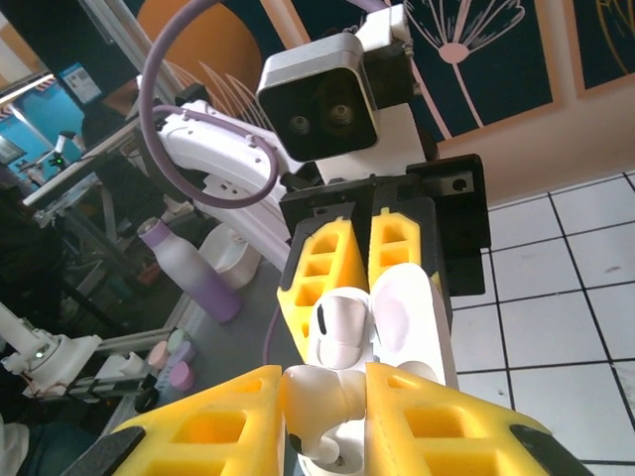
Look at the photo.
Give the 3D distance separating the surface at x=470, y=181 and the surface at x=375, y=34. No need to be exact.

Roughly 8 centimetres in a straight line.

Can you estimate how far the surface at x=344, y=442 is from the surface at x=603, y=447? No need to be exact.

Around 38 centimetres.

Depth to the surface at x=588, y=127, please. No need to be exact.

Estimated at 62 centimetres.

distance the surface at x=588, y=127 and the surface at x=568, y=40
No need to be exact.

About 14 centimetres.

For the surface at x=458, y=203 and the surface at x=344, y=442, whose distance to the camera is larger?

The surface at x=458, y=203 is the more distant one.

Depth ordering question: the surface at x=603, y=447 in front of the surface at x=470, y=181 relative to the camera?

nope

